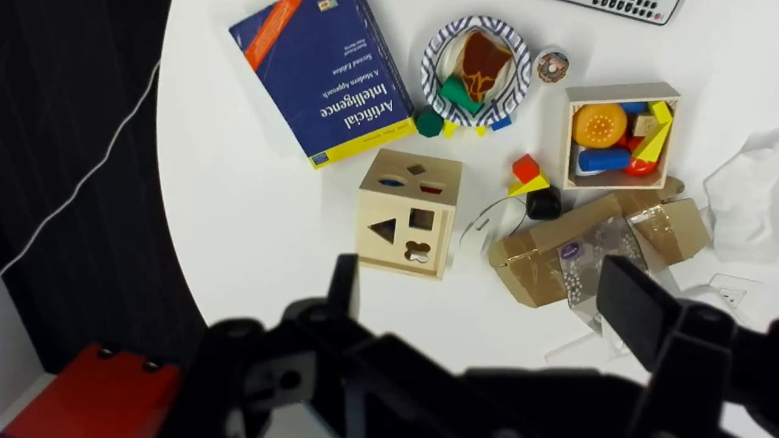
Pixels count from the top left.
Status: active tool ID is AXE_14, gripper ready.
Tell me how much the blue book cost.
I can't tell the book's price from the photo.
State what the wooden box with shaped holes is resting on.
It is resting on the white table.
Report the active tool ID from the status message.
AXE_14
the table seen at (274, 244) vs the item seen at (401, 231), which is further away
table
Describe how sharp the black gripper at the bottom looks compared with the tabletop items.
The gripper looks blurrier than the items on the tabletop.
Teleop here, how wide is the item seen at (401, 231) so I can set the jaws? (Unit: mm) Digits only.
143
